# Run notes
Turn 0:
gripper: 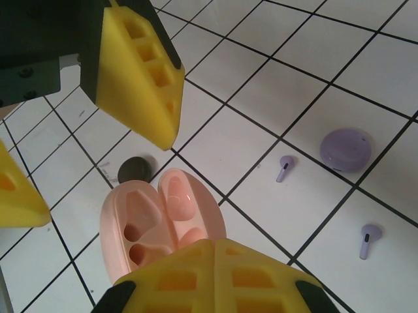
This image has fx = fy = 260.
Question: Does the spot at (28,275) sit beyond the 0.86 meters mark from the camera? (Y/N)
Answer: N

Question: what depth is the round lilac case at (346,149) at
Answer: ~0.270 meters

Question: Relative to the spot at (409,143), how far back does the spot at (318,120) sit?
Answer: ~0.045 meters

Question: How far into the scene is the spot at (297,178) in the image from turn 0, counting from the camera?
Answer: ~0.293 meters

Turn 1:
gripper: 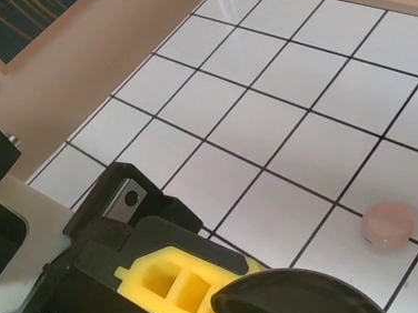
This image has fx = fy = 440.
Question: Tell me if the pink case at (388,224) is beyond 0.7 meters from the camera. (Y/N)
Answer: N

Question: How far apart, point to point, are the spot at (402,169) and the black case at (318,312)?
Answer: ~0.426 meters

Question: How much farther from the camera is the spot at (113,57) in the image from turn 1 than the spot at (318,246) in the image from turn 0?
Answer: 0.511 meters

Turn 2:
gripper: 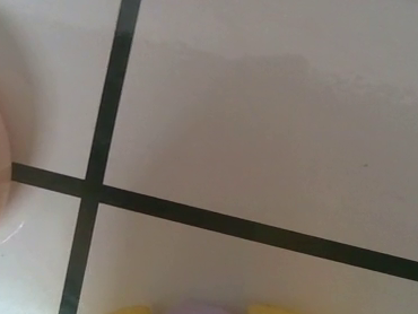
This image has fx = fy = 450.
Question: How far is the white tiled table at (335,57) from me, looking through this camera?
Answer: ~0.087 meters

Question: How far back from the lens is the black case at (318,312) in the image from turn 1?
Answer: ~0.085 meters

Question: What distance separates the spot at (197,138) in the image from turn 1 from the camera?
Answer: ~0.595 meters

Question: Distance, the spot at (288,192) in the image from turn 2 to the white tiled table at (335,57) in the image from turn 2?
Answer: ~0.028 meters

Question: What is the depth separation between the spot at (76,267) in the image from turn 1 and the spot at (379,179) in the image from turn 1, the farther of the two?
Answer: ~0.338 meters

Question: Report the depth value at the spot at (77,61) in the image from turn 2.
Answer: ~0.089 meters

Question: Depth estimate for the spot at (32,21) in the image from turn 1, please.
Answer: ~0.654 meters

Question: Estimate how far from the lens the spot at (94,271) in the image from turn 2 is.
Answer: ~0.094 meters

